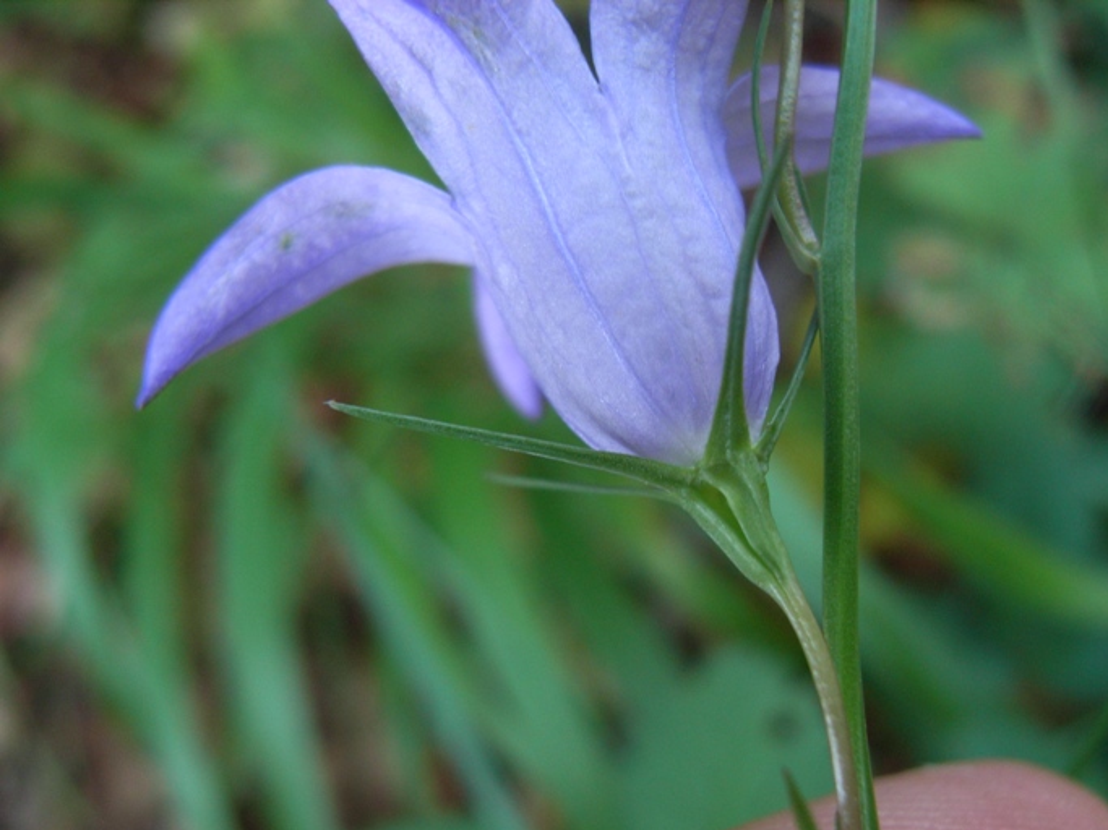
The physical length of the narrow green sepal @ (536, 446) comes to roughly 13 mm.
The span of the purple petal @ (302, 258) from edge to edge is 4 mm.
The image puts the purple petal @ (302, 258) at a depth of 53 mm.
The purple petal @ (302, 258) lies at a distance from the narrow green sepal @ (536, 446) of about 12 mm.
